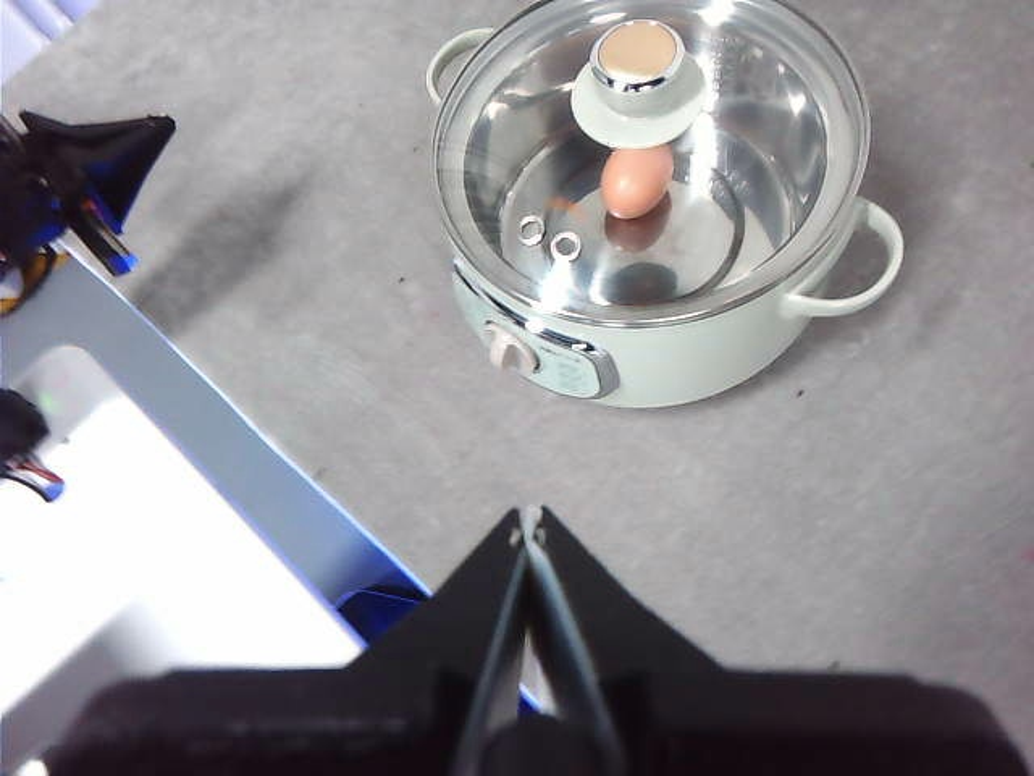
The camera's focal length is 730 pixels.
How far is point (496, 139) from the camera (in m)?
0.468
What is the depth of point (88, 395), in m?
0.561
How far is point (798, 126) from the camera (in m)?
0.424
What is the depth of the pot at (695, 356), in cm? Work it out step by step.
Actual size ≈ 22.5 cm
Edge pixels: (445, 232), (868, 157)
Apparent size = √((868 − 445)² + (232 − 157)²) = 430 px
Depth = focal length × actual size ÷ apparent size = 730 × 22.5 ÷ 430 = 38.2 cm
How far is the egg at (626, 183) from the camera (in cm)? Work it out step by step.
Actual size ≈ 4.5 cm
Edge pixels: (600, 186), (671, 180)
Apparent size = √((671 − 600)² + (186 − 180)²) = 71 px
Depth = focal length × actual size ÷ apparent size = 730 × 4.5 ÷ 71 = 46.3 cm
